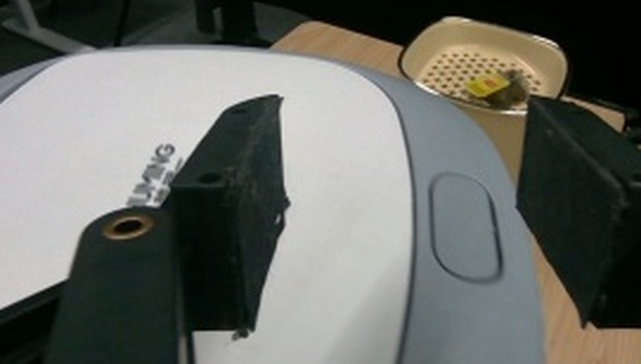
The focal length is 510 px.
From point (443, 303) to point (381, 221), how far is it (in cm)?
3.3

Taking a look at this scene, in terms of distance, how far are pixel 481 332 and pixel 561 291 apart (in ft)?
1.112

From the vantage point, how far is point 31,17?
195.4cm

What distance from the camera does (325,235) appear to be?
15.5 cm

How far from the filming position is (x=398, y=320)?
133 millimetres

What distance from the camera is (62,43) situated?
1.894 meters

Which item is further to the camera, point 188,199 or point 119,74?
point 119,74

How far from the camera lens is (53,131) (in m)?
0.181

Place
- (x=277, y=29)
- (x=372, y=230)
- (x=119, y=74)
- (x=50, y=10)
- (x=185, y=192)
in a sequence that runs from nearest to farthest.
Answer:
(x=185, y=192)
(x=372, y=230)
(x=119, y=74)
(x=277, y=29)
(x=50, y=10)

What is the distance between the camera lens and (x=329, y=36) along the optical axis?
725mm

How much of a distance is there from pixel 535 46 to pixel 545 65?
0.068ft

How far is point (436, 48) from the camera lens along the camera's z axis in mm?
483

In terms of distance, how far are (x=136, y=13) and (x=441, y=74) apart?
6.271ft

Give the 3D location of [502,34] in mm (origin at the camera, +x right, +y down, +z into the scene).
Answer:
(177, -143, 474)

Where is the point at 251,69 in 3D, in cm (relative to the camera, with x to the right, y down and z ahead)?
(-2.7, -4.6, 20.9)

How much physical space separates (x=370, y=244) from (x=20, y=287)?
97mm

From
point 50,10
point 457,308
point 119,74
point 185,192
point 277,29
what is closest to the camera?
point 185,192

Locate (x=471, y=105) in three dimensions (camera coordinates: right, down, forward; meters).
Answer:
(0.121, -0.061, 0.395)

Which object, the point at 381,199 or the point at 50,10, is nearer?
the point at 381,199

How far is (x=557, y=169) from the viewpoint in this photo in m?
0.093

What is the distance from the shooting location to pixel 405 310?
0.134 m

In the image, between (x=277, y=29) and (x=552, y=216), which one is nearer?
(x=552, y=216)
